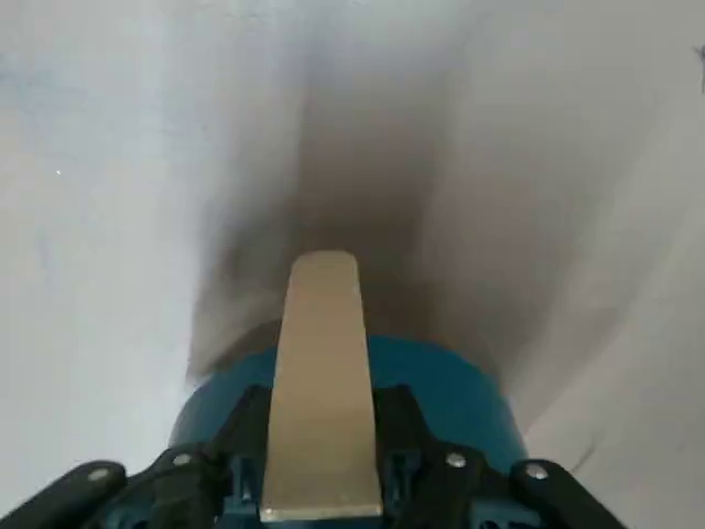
Pick the farther one: the surface at (304,184) or the surface at (193,28).
Options: the surface at (193,28) | the surface at (304,184)
=> the surface at (304,184)
From this vantage point, how far off is the surface at (42,215)?
Options: 20.8 cm | 29.4 cm
=> 20.8 cm
What's the z-distance of the surface at (671,487) from the camera?
Options: 24.7 cm | 65.0 cm | 40.1 cm
=> 40.1 cm
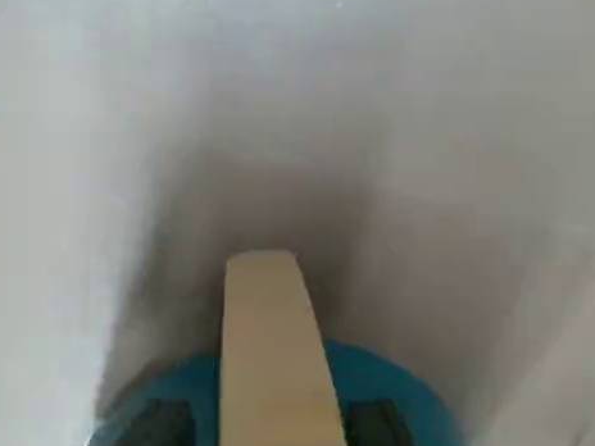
Pick the farther one: the surface at (1,24) or the surface at (530,223).
Options: the surface at (1,24) | the surface at (530,223)
=> the surface at (530,223)
From this vantage point, how far off is the surface at (44,291)?
Options: 5.8 cm | 24.1 cm | 11.8 cm
=> 24.1 cm
What's the z-distance of the surface at (351,169) from the camera?
Options: 15.0 cm | 24.0 cm
=> 24.0 cm
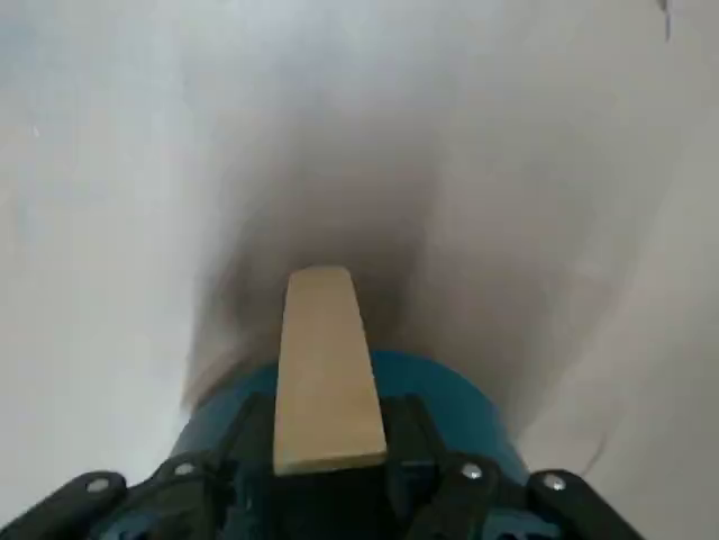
Pick the farther one: the surface at (700,343) or the surface at (181,315).
Options: the surface at (700,343) | the surface at (181,315)
=> the surface at (700,343)
From this vantage point, how far off is the surface at (284,150)?
Options: 21.8 cm | 10.3 cm | 4.9 cm
=> 21.8 cm
What's the z-distance of the surface at (123,95) from the camera?
Options: 19.8 cm | 29.7 cm
=> 19.8 cm
